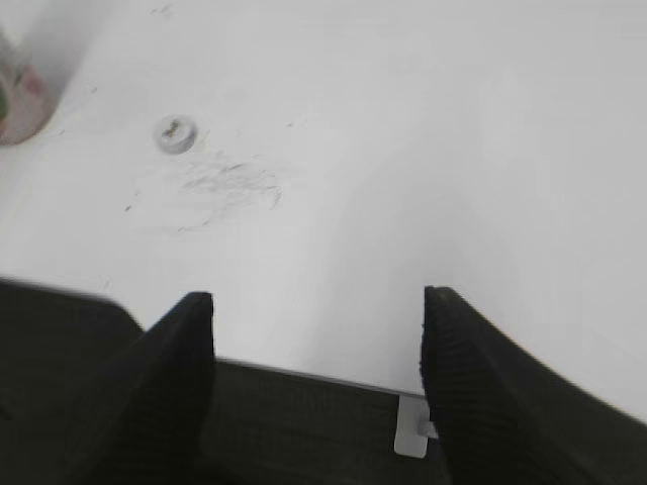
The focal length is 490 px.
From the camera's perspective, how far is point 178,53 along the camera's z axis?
0.436 metres

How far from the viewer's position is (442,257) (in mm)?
358

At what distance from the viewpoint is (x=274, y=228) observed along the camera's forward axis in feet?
1.200

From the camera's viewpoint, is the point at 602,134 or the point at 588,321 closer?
the point at 588,321

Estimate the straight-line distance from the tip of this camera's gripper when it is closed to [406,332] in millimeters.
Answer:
225

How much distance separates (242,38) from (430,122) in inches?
7.22

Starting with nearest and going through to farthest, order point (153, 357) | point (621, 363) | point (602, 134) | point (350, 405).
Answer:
point (153, 357) < point (621, 363) < point (602, 134) < point (350, 405)

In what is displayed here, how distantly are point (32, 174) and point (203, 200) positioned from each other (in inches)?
5.25

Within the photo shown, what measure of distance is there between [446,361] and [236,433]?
105.9 centimetres

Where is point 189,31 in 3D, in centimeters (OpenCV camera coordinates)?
(-12.2, -17.2, 44.7)

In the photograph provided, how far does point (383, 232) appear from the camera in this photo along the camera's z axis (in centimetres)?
36.6

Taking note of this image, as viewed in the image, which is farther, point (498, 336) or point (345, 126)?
point (345, 126)

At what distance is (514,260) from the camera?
0.358m

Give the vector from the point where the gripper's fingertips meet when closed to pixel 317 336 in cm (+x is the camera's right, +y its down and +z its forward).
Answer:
(-0.4, 5.0, 21.1)

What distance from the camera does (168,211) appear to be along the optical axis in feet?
1.214

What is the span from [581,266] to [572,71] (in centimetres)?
18.2

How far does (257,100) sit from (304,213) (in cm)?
11.3

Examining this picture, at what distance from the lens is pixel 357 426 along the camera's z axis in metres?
1.061

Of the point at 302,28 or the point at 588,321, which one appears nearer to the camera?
the point at 588,321

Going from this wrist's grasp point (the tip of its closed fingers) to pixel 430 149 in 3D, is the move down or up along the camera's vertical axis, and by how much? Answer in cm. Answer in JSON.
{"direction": "up", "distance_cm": 8.5}

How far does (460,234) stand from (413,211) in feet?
0.124

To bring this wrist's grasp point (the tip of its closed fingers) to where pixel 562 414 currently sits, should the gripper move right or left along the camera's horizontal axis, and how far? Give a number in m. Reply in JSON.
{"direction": "right", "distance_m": 0.034}

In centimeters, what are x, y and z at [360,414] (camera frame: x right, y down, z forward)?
(7.4, 41.1, 107.2)

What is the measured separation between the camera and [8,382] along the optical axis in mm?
1065

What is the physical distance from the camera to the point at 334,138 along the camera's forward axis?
400 millimetres

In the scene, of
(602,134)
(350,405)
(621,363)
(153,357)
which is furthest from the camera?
(350,405)

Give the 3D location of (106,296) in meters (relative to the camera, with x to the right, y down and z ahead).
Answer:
(-0.150, 0.050, 0.341)
